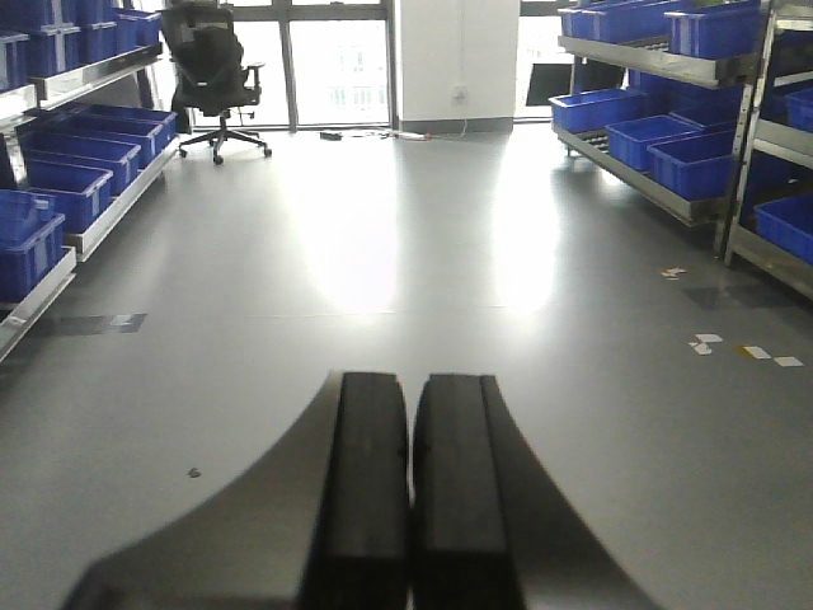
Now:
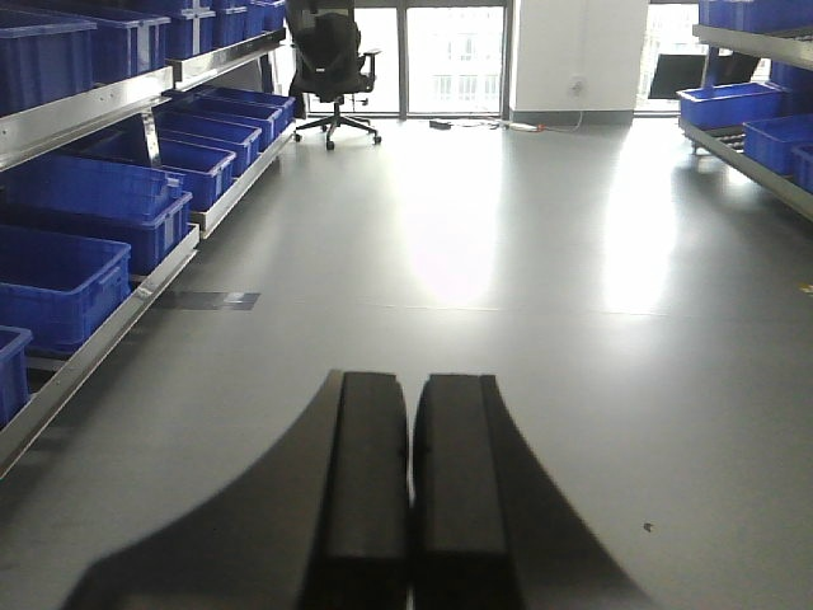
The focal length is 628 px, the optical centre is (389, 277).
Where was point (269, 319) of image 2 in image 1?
[160, 340]
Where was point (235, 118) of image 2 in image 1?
[111, 136]
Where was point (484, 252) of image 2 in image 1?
[379, 257]
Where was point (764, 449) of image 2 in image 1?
[640, 421]
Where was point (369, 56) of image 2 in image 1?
[252, 69]
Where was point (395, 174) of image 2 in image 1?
[287, 186]
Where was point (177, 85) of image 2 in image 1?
[41, 104]
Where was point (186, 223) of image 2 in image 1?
[60, 246]
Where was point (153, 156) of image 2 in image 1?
[19, 179]
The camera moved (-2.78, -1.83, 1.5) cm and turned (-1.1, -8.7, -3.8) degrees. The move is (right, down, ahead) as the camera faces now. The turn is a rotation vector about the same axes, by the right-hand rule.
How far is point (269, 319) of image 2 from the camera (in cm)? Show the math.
Match in image 1: (160, 340)
Lens distortion: small
Without the rotation = (160, 340) rotated by (1.1, 8.7, 3.8) degrees = (260, 314)
Disparity in x = 260 − 269 = -9 px, too small to triangulate
Depth ≈ 202.5 cm
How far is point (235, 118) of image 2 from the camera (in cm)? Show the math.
Match in image 1: (111, 136)
Lens distortion: small
Without the rotation = (111, 136) rotated by (1.1, 8.7, 3.8) degrees = (227, 117)
Disparity in x = 227 − 235 = -8 px, too small to triangulate
Depth ≈ 302.7 cm
